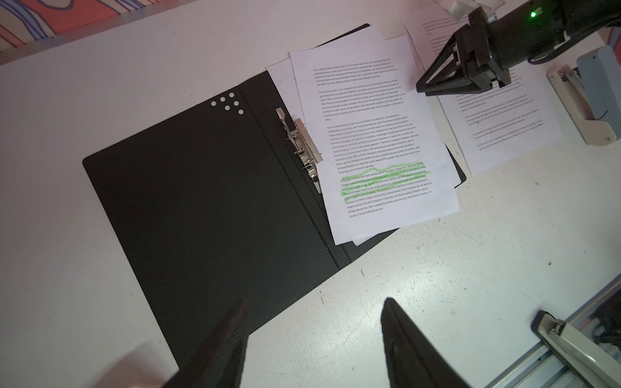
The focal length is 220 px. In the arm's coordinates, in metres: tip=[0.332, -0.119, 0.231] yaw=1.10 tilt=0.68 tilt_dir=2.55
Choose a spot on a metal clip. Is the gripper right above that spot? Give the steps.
Metal clip: at (302, 144)
Spot straight below the gripper: (294, 264)
Error right in the picture ≈ 0.010 m
Error up in the picture ≈ 0.167 m
Picture right, in the arm's axes = (cos(yaw), sin(yaw)) = (cos(1.10), sin(1.10)) = (0.454, 0.891)
Picture up, in the arm's axes = (-sin(yaw), cos(yaw)) = (-0.891, 0.454)
Move = error right × picture right + error up × picture up = 0.010 × (0.454, 0.891) + 0.167 × (-0.891, 0.454) = (-0.144, 0.085) m
New position = tip + move = (0.332, -0.119) + (-0.144, 0.085) = (0.188, -0.034) m
Distance to move = √((-0.144)² + 0.085²) = 0.167 m
Lined up (within 0.02 m)? 0.167 ≥ 0.02, so no
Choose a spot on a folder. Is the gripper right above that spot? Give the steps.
Folder: at (201, 201)
Spot straight below the gripper: (294, 264)
Error right in the picture ≈ -0.134 m
Error up in the picture ≈ 0.082 m
Picture right, in the arm's axes = (cos(yaw), sin(yaw)) = (cos(1.10), sin(1.10)) = (0.454, 0.891)
Picture up, in the arm's axes = (-sin(yaw), cos(yaw)) = (-0.891, 0.454)
Move = error right × picture right + error up × picture up = -0.134 × (0.454, 0.891) + 0.082 × (-0.891, 0.454) = (-0.134, -0.082) m
New position = tip + move = (0.332, -0.119) + (-0.134, -0.082) = (0.198, -0.201) m
Distance to move = √((-0.134)² + (-0.082)²) = 0.157 m
Lined up (within 0.02 m)? 0.157 ≥ 0.02, so no
